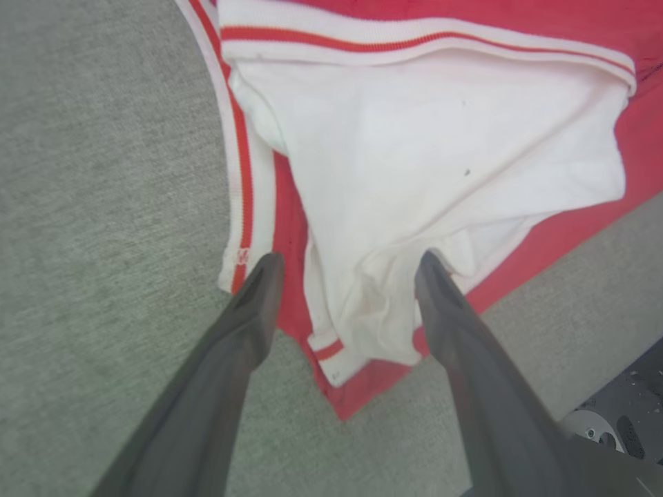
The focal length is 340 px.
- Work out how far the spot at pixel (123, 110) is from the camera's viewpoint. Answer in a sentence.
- The distance from the camera to the spot at pixel (123, 110) comes out to 11.9cm.
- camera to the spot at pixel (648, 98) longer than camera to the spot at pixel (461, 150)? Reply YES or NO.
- YES
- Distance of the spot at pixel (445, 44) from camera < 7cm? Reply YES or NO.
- NO
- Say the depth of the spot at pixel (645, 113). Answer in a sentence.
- The z-distance from the camera to the spot at pixel (645, 113) is 14.9cm.
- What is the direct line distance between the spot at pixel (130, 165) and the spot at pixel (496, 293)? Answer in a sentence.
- As the crow flies, the spot at pixel (130, 165) to the spot at pixel (496, 293) is 14.5cm.
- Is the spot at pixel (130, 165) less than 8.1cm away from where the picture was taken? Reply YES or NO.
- NO
